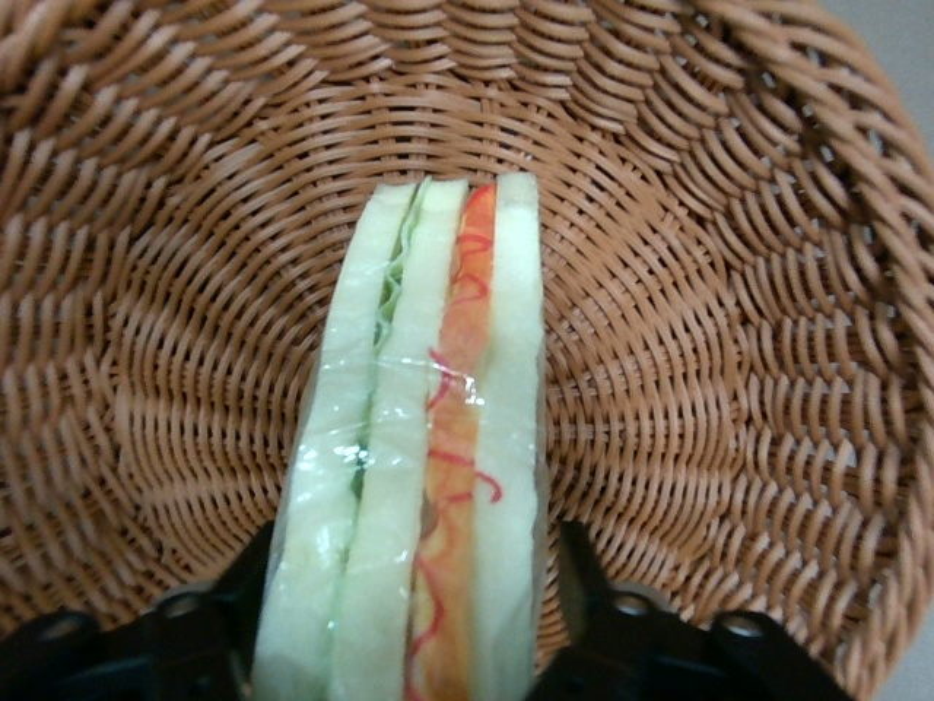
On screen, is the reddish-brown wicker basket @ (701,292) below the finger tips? No.
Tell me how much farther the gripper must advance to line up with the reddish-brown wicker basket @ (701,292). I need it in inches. Approximately 1.1 in.
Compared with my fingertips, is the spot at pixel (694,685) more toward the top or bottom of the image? Bottom.
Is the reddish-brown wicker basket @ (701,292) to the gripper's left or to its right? Right.
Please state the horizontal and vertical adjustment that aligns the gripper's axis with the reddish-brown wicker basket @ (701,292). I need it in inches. 3.4 in right, 2.7 in up.
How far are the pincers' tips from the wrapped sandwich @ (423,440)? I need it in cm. Approximately 6.1 cm.
